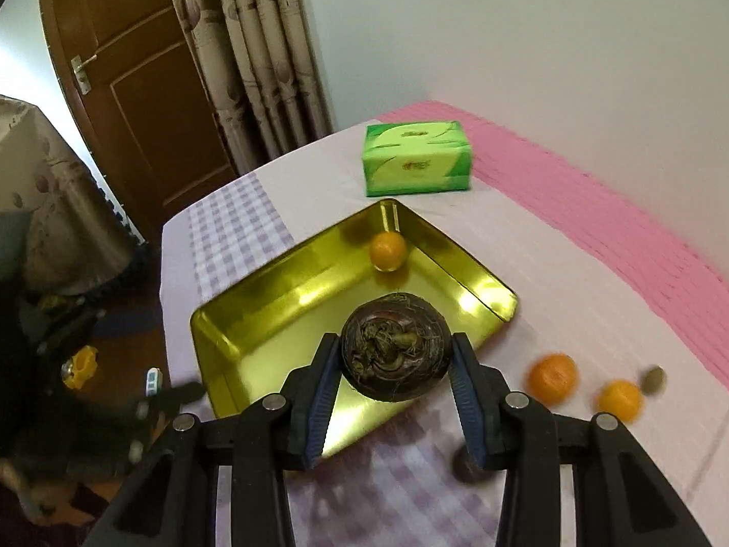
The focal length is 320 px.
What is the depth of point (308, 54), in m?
0.959
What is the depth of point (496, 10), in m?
0.351
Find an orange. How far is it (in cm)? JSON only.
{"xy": [553, 378], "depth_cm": 19.2}
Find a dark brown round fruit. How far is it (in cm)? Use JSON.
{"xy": [395, 341], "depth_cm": 10.3}
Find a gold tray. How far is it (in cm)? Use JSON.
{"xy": [264, 328], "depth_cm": 28.3}
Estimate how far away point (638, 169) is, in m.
0.311
